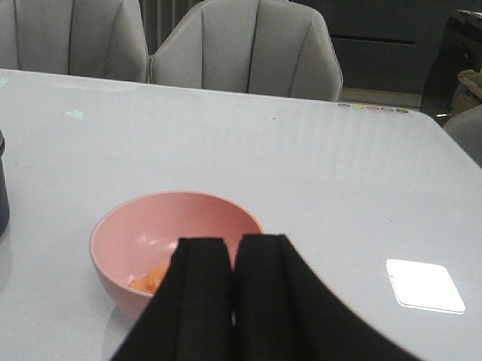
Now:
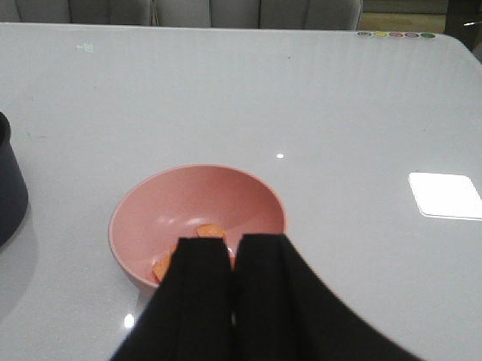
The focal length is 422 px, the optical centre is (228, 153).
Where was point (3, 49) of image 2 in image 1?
[1, 90]
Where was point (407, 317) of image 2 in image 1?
hidden
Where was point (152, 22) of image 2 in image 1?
[147, 83]
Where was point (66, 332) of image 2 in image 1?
[33, 344]
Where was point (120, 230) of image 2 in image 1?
[102, 242]
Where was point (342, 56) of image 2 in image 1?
[323, 121]
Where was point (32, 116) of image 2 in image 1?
[22, 147]
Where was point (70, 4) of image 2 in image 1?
[70, 62]
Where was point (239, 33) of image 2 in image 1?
[228, 95]
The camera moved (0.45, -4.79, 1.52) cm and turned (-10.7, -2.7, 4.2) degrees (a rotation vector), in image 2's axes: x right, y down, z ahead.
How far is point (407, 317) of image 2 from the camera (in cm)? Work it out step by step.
Same point in image 1: hidden, so can't triangulate
Depth by eye ≈ 32.7 cm
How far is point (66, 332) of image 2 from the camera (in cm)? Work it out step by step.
Same point in image 1: (33, 344)
Lens distortion: small
With the camera's turn undone = (33, 344) rotated by (10.7, 2.7, -4.2) degrees = (79, 265)
Parallax in y = 265 − 332 = -67 px
Pixels from centre = 265 − 153 = 112 px
Depth = (focal length × move down − pixels from centre × move ahead) / parallax = (422 × (-4.79) − 112 × 1.52) / (-67) = (-2021.38 − 170.24) / (-67) = -2191.62 / (-67) = 32.7 cm
